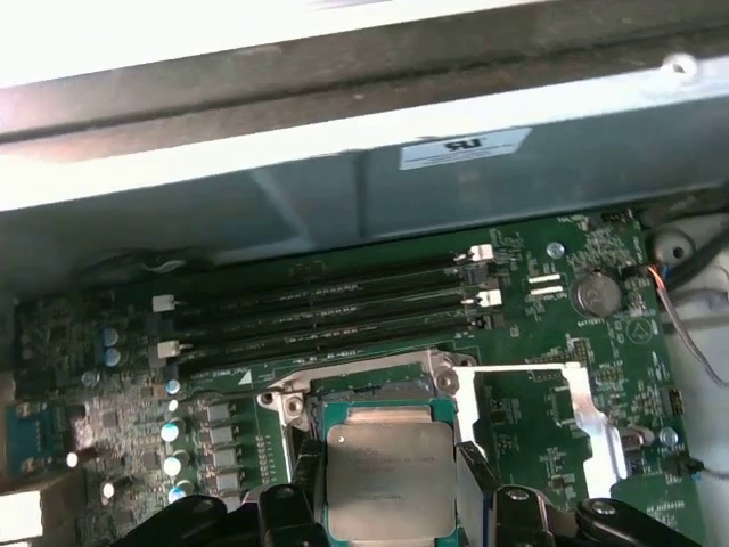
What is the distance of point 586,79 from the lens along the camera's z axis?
0.221ft

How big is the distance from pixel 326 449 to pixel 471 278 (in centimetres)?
9.9

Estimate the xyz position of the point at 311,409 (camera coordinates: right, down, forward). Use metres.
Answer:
(-0.024, 0.059, 0.205)

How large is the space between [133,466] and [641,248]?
26.2 cm

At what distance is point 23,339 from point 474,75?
23.3 cm

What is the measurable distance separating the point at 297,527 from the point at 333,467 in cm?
5.4

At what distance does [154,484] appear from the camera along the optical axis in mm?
206

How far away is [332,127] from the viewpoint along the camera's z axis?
67mm

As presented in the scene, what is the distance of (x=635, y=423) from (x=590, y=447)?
0.079 ft

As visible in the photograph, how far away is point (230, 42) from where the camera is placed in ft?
0.22

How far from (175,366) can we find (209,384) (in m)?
0.02

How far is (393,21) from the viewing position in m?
0.07

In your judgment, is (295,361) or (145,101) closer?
(145,101)

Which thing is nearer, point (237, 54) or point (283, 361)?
point (237, 54)

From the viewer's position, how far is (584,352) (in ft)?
0.69

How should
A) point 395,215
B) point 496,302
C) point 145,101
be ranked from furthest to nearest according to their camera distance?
point 496,302 → point 395,215 → point 145,101

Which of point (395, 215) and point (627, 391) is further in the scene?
point (627, 391)

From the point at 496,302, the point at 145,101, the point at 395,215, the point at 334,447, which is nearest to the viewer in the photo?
the point at 145,101

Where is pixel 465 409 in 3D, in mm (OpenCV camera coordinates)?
(44, 58, 198)

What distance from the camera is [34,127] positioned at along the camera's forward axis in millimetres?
67

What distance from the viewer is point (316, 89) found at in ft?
0.22

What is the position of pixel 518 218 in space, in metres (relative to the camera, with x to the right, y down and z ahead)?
(0.073, -0.029, 0.213)

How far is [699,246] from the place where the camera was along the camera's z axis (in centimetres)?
23.0
